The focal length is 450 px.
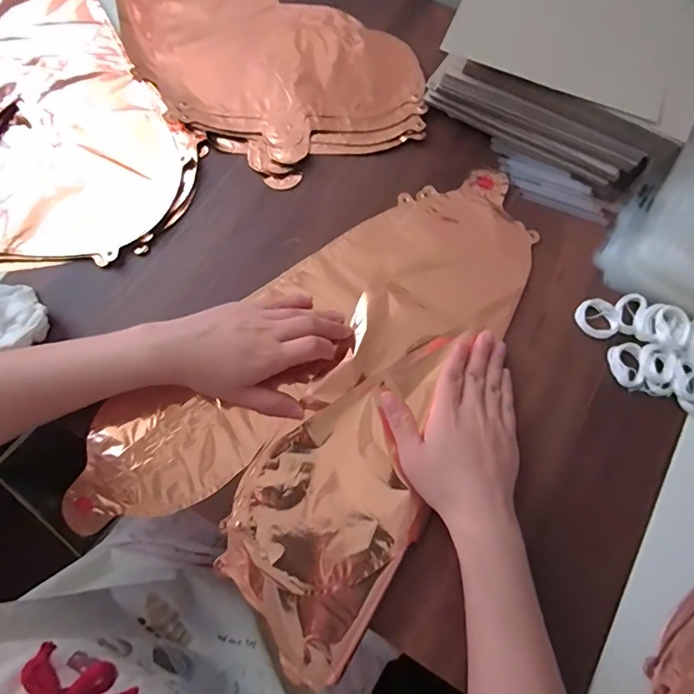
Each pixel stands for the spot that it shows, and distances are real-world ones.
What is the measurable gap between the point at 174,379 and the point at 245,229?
16.4cm

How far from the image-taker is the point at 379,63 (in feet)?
1.567

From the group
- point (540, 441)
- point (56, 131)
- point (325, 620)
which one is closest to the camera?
point (325, 620)

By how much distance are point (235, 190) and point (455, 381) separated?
0.877 ft

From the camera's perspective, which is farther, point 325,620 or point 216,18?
point 216,18

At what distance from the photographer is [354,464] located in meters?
0.352

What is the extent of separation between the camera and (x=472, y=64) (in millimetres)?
414

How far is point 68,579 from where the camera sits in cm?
44.2

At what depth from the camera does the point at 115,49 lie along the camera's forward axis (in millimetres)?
461

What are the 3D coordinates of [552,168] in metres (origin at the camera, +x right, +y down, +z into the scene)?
(0.197, -0.172, 0.442)

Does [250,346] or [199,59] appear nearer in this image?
[250,346]

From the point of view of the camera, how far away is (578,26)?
414 millimetres

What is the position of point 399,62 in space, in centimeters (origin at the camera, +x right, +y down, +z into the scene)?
(5.5, -29.8, 47.6)

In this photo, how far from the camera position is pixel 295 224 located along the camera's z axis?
1.402 ft

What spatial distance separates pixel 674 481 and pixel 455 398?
18.9 cm

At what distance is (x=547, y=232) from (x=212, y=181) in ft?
1.046

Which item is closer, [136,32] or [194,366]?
[194,366]

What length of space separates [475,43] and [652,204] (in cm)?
21.4

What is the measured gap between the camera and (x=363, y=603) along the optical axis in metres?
0.331

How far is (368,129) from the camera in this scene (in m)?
0.449

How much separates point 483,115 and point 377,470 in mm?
347

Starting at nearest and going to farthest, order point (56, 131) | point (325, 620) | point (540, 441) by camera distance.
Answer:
point (325, 620) → point (540, 441) → point (56, 131)

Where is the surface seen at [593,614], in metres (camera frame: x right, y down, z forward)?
(0.181, 0.197, 0.342)
